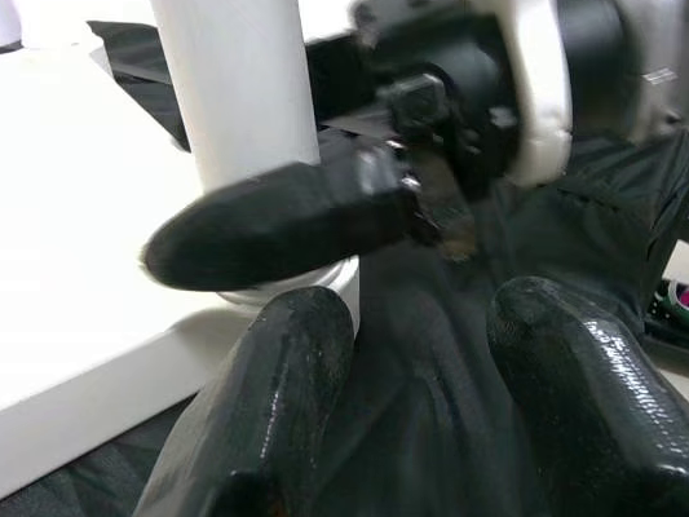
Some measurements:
### Let me know the depth of the spot at pixel (326, 308).
[a] 13.6 cm [b] 8.9 cm
b

### closest to cam between the spot at pixel (197, 237) and the spot at pixel (136, 358)?
[a] the spot at pixel (136, 358) [b] the spot at pixel (197, 237)
b

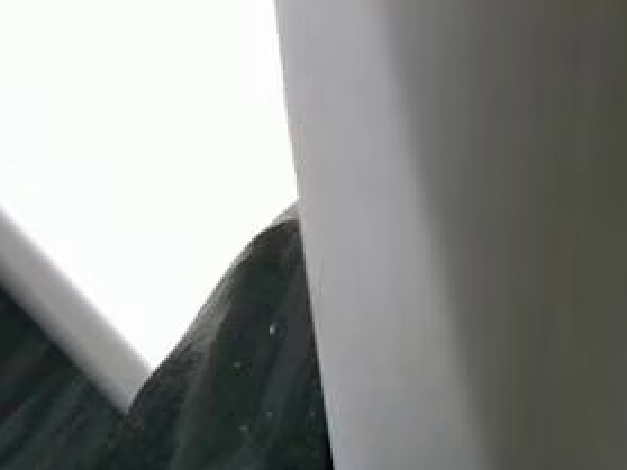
### Let me know the depth of the spot at pixel (466, 293).
[a] 5.7 cm [b] 2.7 cm
a

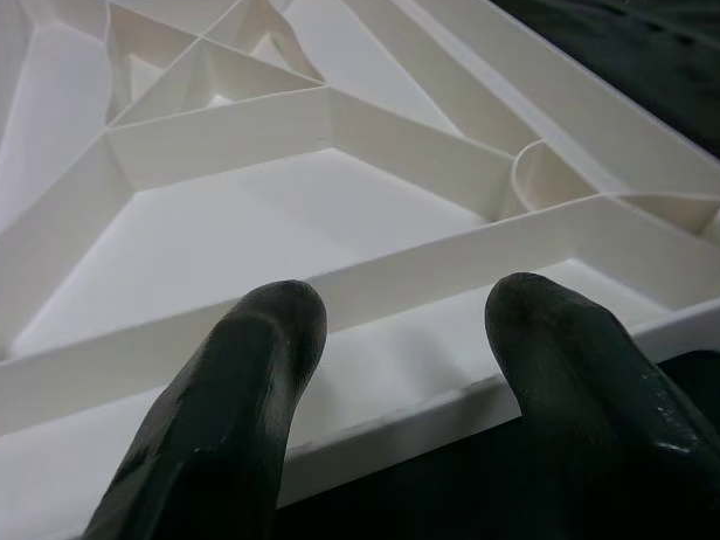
### Let me know the depth of the spot at pixel (171, 132).
[a] 28.0 cm [b] 13.3 cm
b

